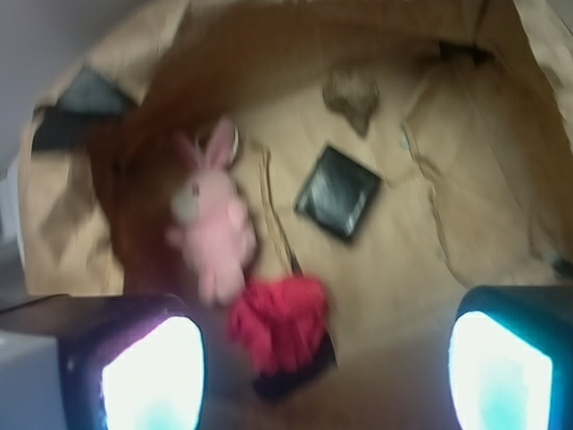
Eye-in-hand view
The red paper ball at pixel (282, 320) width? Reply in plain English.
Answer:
Best guess: 5.7 cm.
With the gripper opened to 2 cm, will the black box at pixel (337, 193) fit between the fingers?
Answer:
Nope
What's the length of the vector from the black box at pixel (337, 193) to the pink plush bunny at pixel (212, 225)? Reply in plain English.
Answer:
7.6 cm or so.
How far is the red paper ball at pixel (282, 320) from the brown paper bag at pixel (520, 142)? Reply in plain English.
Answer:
About 18.9 cm, straight-line.
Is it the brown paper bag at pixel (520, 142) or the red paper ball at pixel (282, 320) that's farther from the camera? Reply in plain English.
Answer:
The brown paper bag, it's more distant.
